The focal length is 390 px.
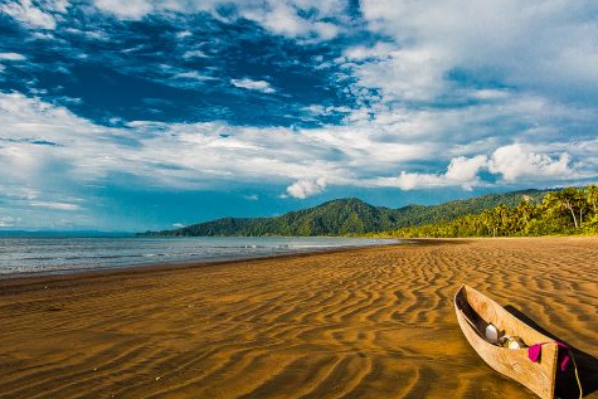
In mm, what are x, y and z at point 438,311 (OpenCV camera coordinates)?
(2776, 2225, 7660)

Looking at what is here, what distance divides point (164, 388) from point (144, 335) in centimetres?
256

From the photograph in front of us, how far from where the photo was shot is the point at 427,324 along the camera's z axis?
6.76m

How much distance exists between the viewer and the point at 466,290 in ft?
23.2

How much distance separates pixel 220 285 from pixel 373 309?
641 cm

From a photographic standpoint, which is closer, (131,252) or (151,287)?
(151,287)

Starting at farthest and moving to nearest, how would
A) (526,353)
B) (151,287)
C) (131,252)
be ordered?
(131,252) → (151,287) → (526,353)

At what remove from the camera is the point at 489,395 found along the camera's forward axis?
3853 mm

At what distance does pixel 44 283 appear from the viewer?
50.0ft

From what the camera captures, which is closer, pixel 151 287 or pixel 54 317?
pixel 54 317

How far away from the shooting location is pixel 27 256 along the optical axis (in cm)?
3433

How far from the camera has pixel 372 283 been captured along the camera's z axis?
12.0 m

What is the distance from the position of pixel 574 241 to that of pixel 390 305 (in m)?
46.8

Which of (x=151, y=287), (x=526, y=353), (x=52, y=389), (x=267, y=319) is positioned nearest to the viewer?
(x=526, y=353)

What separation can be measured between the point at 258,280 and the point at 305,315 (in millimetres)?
6558

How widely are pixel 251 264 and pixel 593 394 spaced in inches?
767

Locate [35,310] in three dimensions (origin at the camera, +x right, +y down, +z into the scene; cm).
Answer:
(-606, 257, 950)

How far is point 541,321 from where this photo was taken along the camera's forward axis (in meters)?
6.49

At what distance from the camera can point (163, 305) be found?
9587 millimetres

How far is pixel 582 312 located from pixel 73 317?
389 inches

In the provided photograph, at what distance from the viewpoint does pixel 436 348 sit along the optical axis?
17.8 feet

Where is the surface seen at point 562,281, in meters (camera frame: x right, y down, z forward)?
(7.23, 2.26, 10.40)

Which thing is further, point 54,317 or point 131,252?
point 131,252
